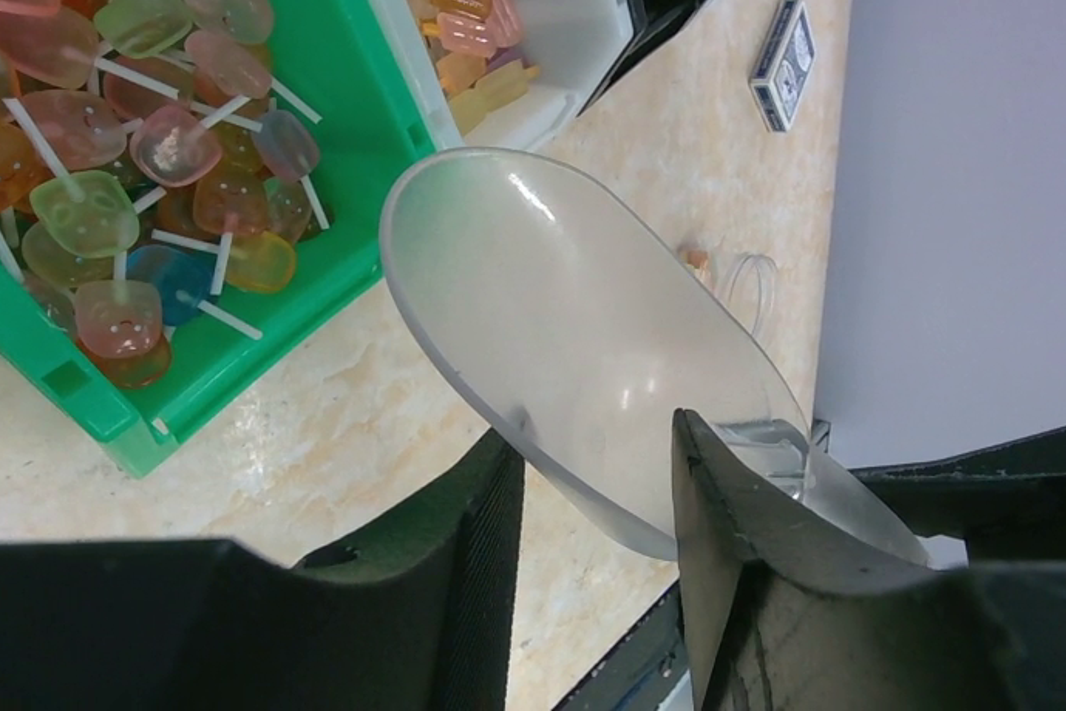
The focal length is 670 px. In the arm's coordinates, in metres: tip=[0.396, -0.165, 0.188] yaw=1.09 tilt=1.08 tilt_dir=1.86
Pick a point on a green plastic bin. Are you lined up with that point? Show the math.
Green plastic bin: pixel (336, 65)
Going straight down, the gripper lands at: (549, 413)
Error right in the picture ≈ 0.006 m (measured in the arm's xy plane; from this camera angle, the point appears left of the landing spot)
Error up in the picture ≈ 0.088 m
Picture right, in the arm's axes = (cos(yaw), sin(yaw)) = (cos(1.09), sin(1.09)) = (0.462, 0.887)
Picture up, in the arm's axes = (-sin(yaw), cos(yaw)) = (-0.887, 0.462)
Move = error right · picture right + error up · picture up = 0.006 · (0.462, 0.887) + 0.088 · (-0.887, 0.462) = (-0.075, 0.046) m
New position = tip + move = (0.396, -0.165) + (-0.075, 0.046) = (0.321, -0.119) m
Distance to move = √((-0.075)² + 0.046²) = 0.088 m
Lined up (within 0.02 m)? 0.088 ≥ 0.02, so no
